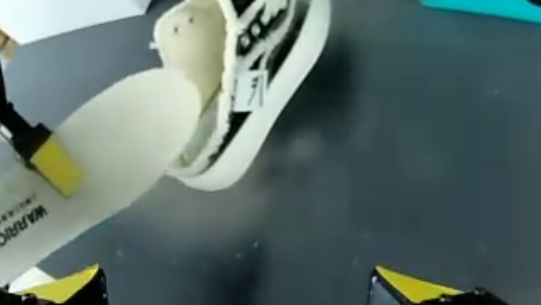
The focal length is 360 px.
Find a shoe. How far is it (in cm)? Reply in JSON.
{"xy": [247, 36], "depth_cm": 26.9}
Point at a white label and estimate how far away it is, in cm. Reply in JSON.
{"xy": [251, 87], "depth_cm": 29.0}
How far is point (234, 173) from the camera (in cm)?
31.7
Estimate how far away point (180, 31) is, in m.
0.31
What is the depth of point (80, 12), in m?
0.51
